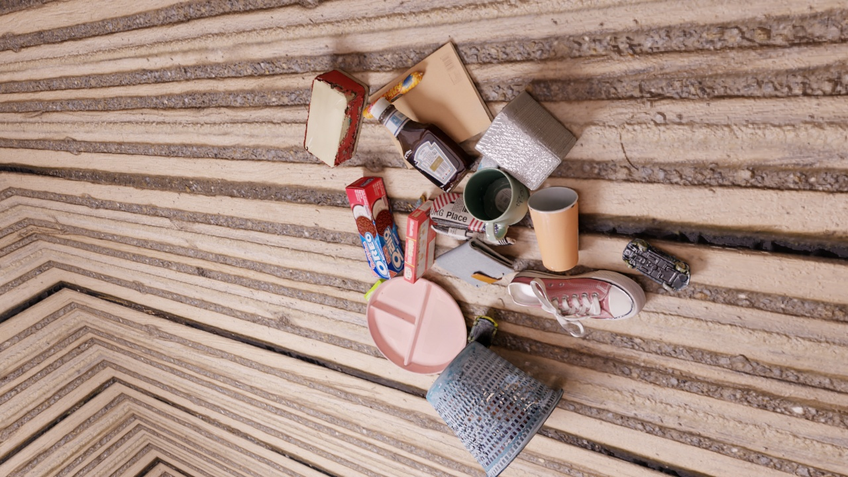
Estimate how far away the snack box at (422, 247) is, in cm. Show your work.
Edges: (422, 204), (417, 279)
True size ≈ 14.5 cm
Size in pixels = sqrt((422 - 417)^2 + (279 - 204)^2) = 75 px
Focal length ≈ 610 px
Distance from the camera = focal length * true size / size in pixels = 610 * 14.5 / 75 = 117.9 cm
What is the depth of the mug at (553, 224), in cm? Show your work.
Edges: (553, 186), (554, 271)
True size ≈ 13.8 cm
Size in pixels = sqrt((554 - 553)^2 + (271 - 186)^2) = 85 px
Distance from the camera = focal length * true size / size in pixels = 610 * 13.8 / 85 = 99.0 cm
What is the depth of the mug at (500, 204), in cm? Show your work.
Edges: (472, 174), (517, 223)
True size ≈ 10.5 cm
Size in pixels = sqrt((517 - 472)^2 + (223 - 174)^2) = 67 px
Distance from the camera = focal length * true size / size in pixels = 610 * 10.5 / 67 = 95.6 cm
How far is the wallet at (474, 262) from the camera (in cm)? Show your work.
Edges: (434, 263), (514, 271)
True size ≈ 14.6 cm
Size in pixels = sqrt((514 - 434)^2 + (271 - 263)^2) = 80 px
Distance from the camera = focal length * true size / size in pixels = 610 * 14.6 / 80 = 111.3 cm
